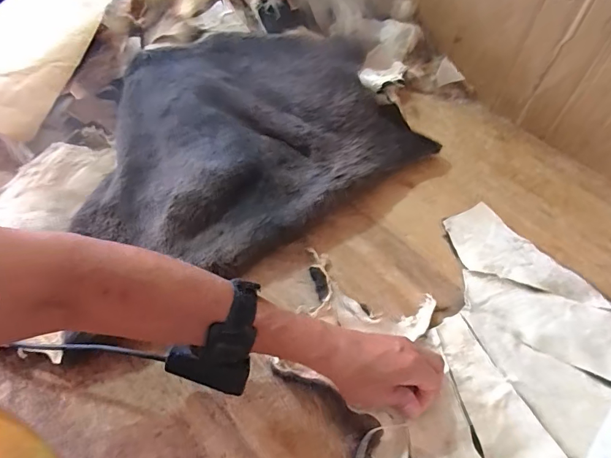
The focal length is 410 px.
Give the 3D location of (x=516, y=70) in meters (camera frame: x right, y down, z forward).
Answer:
(0.317, -0.237, 0.613)

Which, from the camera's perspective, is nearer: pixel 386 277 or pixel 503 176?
pixel 386 277

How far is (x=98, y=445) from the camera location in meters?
0.352

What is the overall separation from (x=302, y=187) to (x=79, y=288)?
0.282 m

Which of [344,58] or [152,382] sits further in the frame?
[344,58]

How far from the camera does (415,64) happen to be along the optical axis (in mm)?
682

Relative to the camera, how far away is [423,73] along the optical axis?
0.683 m

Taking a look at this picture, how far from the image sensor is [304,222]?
464mm

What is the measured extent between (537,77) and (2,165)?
0.732 metres

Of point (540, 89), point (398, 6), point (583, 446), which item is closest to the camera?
point (583, 446)

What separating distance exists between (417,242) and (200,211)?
26.2 centimetres

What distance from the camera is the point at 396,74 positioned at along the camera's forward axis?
1.841 ft

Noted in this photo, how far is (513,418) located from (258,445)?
0.767 feet

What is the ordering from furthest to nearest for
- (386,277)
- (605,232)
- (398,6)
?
(398,6)
(605,232)
(386,277)

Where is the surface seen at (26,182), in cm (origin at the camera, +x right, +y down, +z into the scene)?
(-32.3, -5.4, 48.1)

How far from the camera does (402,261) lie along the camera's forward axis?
1.609 ft

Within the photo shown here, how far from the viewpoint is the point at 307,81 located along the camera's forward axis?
55.8 centimetres

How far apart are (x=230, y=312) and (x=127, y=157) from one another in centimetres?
27.2

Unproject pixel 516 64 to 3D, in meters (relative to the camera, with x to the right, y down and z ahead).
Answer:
(0.314, -0.245, 0.608)

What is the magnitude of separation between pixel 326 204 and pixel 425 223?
0.441 ft

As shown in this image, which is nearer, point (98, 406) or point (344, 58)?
point (98, 406)

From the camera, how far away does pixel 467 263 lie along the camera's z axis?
48.8cm

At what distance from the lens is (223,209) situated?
462mm
